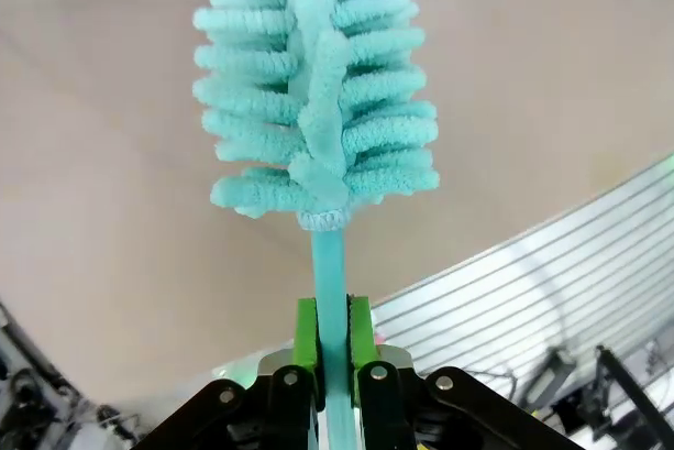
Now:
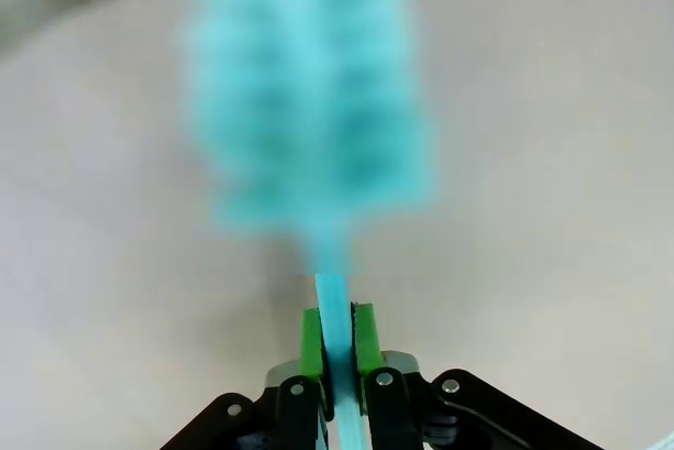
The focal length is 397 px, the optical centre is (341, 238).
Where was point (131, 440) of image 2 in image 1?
[184, 195]
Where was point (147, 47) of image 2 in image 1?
out of view
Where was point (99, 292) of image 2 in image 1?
[143, 66]
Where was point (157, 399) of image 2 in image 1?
[199, 140]
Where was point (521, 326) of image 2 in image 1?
[460, 12]
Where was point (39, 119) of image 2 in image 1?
out of view
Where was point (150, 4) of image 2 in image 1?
out of view
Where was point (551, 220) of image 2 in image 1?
out of view
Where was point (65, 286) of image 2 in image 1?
[115, 76]
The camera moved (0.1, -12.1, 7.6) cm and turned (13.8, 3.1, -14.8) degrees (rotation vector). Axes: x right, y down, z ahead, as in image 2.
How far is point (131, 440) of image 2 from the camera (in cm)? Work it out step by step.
In image 1: (184, 195)
Lens distortion: too large to triangulate
Estimated depth: about 20.1 cm
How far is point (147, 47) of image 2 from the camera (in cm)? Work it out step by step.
In image 1: out of view, so can't triangulate
Estimated depth: about 15.6 cm
